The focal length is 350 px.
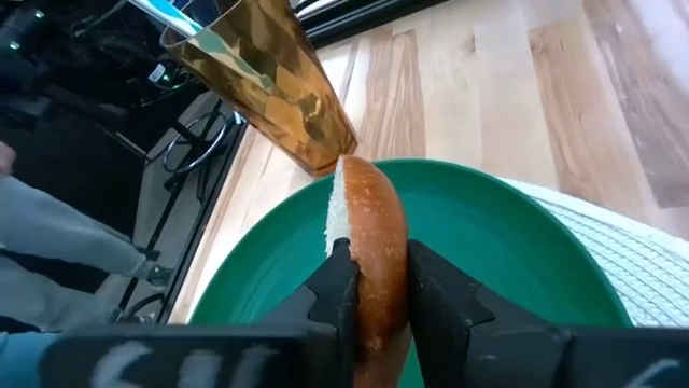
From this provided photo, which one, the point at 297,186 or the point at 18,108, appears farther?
the point at 18,108

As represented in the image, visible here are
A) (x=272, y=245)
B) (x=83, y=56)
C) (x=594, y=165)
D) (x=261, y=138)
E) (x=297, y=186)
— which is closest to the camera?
(x=594, y=165)

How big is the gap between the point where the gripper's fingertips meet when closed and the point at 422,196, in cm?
12.8

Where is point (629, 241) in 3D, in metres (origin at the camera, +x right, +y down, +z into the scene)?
(0.143, 0.023, 0.179)

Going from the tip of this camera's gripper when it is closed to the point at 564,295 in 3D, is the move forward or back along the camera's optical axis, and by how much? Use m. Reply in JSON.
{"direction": "forward", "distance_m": 0.056}

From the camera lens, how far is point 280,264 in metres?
0.265

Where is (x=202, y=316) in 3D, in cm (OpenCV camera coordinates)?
(-10.1, 8.2, 24.2)

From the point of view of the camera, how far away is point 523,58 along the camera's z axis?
0.975 feet

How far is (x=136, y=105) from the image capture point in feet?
2.045

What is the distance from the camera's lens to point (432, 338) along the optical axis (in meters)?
0.085

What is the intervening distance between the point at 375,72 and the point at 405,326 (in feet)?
1.107

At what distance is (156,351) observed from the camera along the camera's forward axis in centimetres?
3.5

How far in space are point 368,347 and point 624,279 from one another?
0.497 feet

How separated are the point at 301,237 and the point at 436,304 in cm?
19.5

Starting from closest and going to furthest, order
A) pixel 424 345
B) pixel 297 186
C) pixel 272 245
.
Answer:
pixel 424 345 → pixel 272 245 → pixel 297 186

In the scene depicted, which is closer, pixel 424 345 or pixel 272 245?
pixel 424 345

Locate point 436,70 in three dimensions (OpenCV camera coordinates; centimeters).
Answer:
(8.4, -12.3, 34.1)

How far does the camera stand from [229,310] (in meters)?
0.250

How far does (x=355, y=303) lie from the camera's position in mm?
83

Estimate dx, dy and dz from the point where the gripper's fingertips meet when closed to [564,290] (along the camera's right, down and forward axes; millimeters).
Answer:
(91, 25, 56)

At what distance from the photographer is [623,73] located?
0.246 metres

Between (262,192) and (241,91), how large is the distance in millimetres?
132

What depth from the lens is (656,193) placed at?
0.640 feet

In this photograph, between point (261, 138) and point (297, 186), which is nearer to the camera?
point (297, 186)

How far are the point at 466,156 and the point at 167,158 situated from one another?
222.5cm

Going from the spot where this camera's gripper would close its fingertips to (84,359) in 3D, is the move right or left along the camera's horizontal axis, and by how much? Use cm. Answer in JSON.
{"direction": "left", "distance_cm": 3.8}
